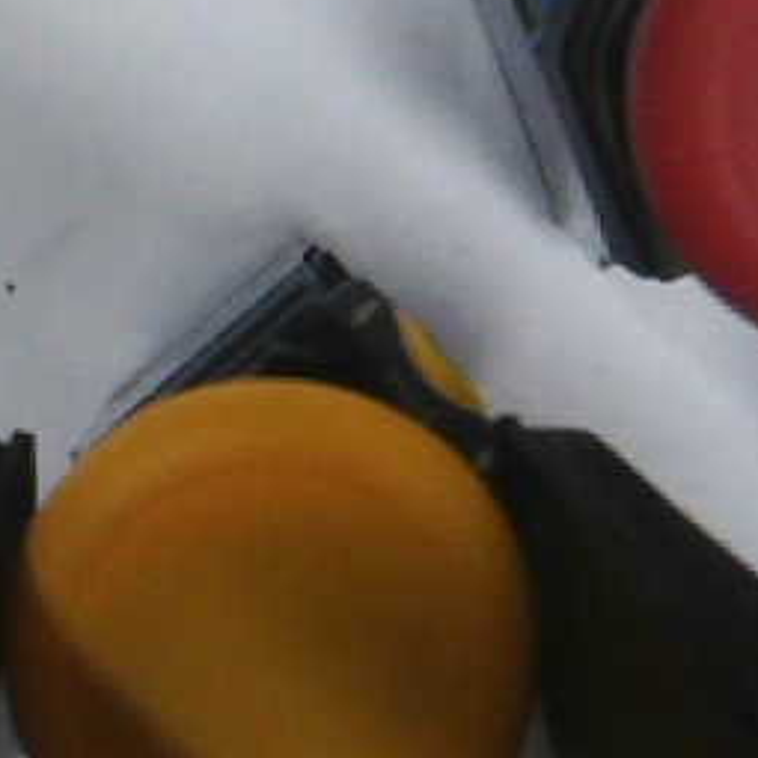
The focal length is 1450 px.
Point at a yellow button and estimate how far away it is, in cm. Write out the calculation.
Pixel: (271, 634)
Edge pixels: (7, 646), (530, 646)
Span in pixels = 530 − 7 = 523 px
Real span ≈ 3.8 cm
Depth = focal length × real span / span in pixels = 1450 × 3.8 / 523 = 10.5 cm
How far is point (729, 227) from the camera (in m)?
0.100
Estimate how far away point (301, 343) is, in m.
0.148
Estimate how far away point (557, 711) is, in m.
0.107
